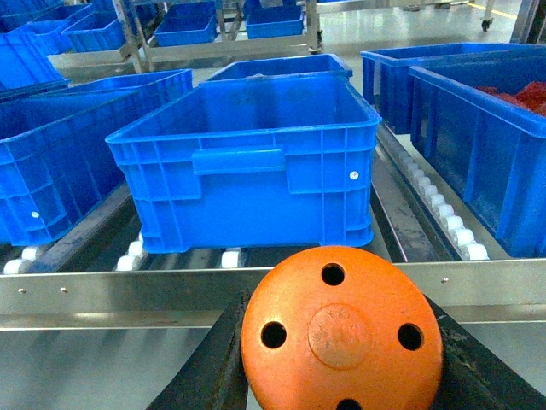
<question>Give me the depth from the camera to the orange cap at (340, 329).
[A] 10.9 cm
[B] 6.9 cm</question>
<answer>[B]</answer>
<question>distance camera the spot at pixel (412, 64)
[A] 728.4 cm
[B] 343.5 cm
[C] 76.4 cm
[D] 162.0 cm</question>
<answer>[C]</answer>
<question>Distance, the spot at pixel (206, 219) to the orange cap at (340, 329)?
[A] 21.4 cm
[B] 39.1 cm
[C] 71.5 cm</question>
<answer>[B]</answer>
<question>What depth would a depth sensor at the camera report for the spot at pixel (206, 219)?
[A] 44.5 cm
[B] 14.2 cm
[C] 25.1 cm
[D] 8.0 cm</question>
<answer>[A]</answer>
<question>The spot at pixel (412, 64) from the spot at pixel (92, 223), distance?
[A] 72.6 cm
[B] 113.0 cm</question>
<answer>[A]</answer>
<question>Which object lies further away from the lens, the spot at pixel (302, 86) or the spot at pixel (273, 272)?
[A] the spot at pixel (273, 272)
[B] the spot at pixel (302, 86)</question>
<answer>[B]</answer>
